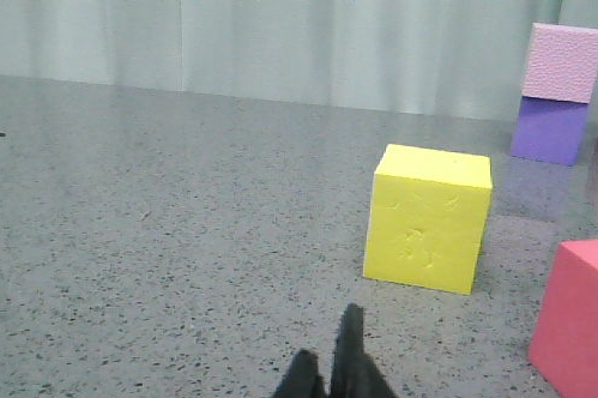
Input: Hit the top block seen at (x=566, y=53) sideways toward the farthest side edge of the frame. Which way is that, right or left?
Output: left
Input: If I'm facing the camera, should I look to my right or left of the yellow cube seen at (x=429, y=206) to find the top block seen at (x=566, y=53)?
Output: left
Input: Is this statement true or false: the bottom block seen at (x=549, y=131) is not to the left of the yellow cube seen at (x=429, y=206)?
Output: true
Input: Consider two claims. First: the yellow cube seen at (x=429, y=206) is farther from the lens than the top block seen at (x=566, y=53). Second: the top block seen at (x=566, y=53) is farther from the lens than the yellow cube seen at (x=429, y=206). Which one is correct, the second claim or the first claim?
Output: the second claim
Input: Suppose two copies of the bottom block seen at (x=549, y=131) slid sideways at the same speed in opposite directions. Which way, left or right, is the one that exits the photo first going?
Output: right
